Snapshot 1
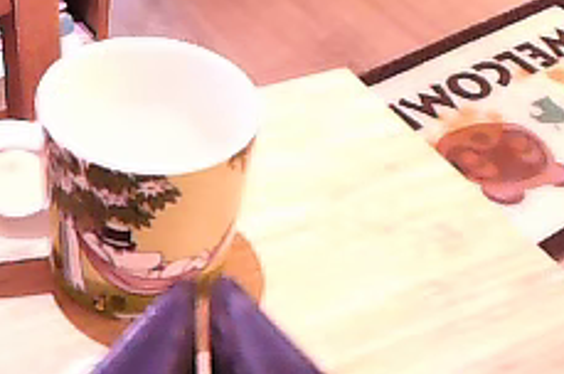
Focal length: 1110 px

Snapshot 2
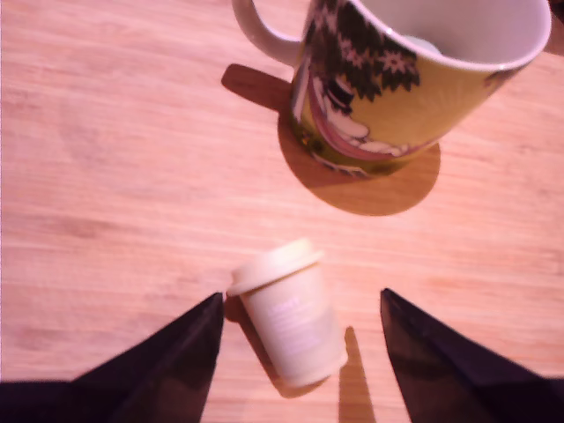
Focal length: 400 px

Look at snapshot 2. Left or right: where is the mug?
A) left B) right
B) right
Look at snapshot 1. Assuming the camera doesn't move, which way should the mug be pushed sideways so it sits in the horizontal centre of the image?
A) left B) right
B) right
